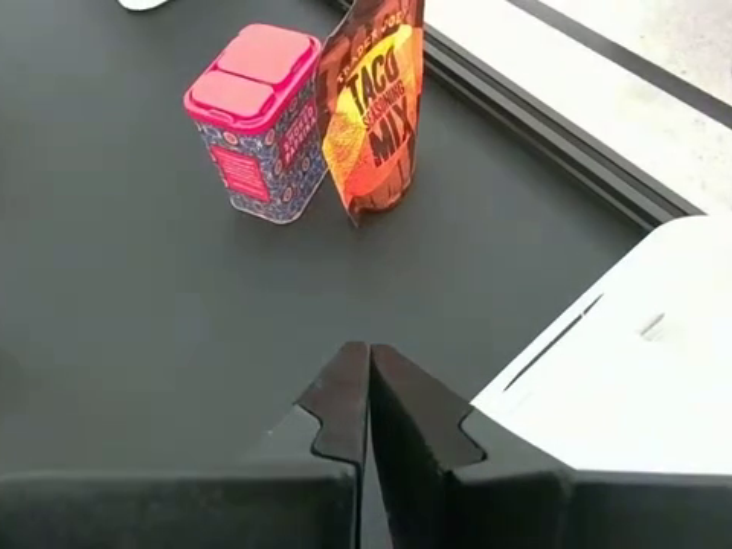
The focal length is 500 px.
How far away does the surface at column 69, row 244 sit from the point where this was shot? Measure in centimeters. Round it. Say it as you would aloud. -> twenty-nine centimetres
From where this photo was taken, how far away is the surface at column 414, row 461? Measure in centimeters. Round it. Say it as you would aloud. -> seven centimetres
Need depth of the surface at column 64, row 281 from the camera. Measure in centimeters. Round it. Say it as you would aloud. -> twenty-eight centimetres
For this image, determine the depth of the surface at column 183, row 185. Measure in centimeters. Round it. Say it as you would aloud. -> thirty-one centimetres
The surface at column 378, row 522 and the surface at column 568, row 299: which one is nearer to the camera? -> the surface at column 378, row 522
Any idea how far the surface at column 378, row 522 is from the surface at column 414, row 461? Measure in centimeters. Round it. Say it as you would aloud. -> sixteen centimetres
Estimate the distance between the camera and the surface at column 186, row 417. Measure in centimeters. Round it. Say it as you would aloud. -> twenty-four centimetres
